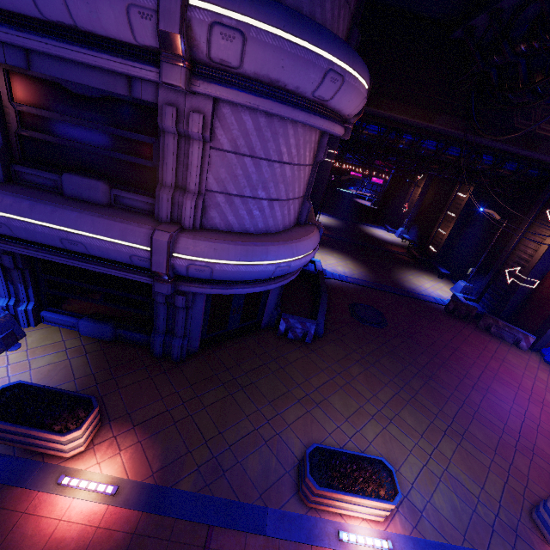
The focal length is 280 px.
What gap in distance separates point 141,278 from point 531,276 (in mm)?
20163

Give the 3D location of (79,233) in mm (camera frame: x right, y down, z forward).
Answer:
(-4707, -1004, 6621)

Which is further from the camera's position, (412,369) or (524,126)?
(524,126)

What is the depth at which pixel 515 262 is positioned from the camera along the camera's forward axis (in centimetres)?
1698

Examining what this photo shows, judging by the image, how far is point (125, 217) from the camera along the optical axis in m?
6.79

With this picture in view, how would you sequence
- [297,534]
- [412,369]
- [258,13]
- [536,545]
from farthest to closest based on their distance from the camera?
1. [412,369]
2. [536,545]
3. [297,534]
4. [258,13]

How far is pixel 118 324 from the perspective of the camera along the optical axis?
9297 mm

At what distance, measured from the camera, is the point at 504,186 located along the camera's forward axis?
54.6 feet

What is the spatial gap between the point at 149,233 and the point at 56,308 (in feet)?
18.1

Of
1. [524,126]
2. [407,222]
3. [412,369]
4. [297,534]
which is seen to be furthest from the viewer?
[407,222]

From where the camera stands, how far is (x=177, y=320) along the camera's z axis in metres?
8.60

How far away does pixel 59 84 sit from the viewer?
6340 mm

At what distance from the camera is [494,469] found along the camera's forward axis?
328 inches

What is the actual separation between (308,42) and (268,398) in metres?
9.08

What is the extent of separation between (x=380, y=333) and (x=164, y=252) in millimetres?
10910

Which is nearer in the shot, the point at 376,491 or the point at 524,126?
the point at 376,491

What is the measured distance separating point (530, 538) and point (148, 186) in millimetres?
13228

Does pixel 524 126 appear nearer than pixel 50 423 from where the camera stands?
No

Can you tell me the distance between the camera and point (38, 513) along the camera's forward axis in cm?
529

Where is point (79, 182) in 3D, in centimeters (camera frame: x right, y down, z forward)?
(-493, -233, 694)

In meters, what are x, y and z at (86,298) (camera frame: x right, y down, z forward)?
(-6.12, 0.77, 8.92)

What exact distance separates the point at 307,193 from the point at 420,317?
1108 centimetres

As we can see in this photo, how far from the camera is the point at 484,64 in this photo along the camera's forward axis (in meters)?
10.5
